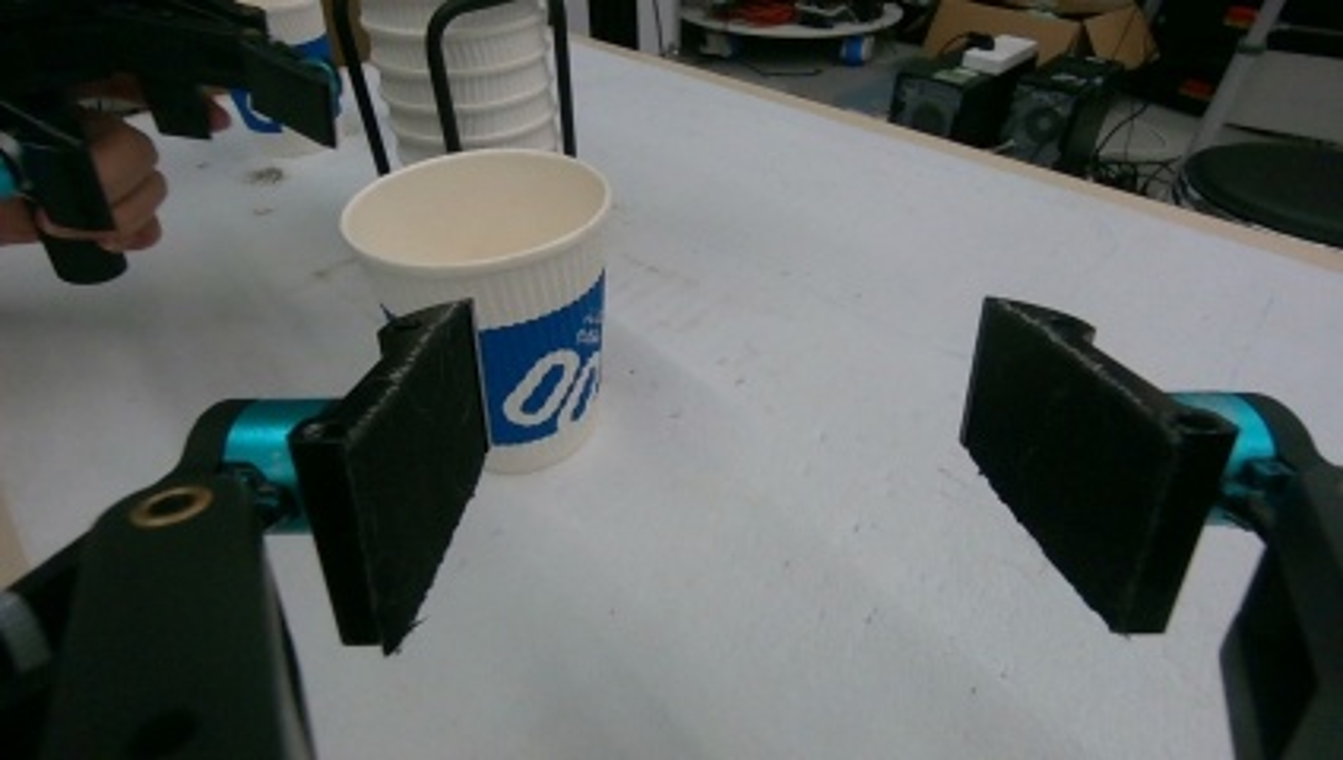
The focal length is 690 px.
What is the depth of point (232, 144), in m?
0.481
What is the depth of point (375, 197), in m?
0.213
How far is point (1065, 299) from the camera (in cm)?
32.5
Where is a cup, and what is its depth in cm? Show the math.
Location: (473, 229)
Endpoints: (445, 156), (595, 421)
Size in pixels = √((595 - 445)² + (421 - 156)²) = 305 px
True size ≈ 10.3 cm
Distance = focal length · true size / size in pixels = 690 · 10.3 / 305 = 23.3 cm
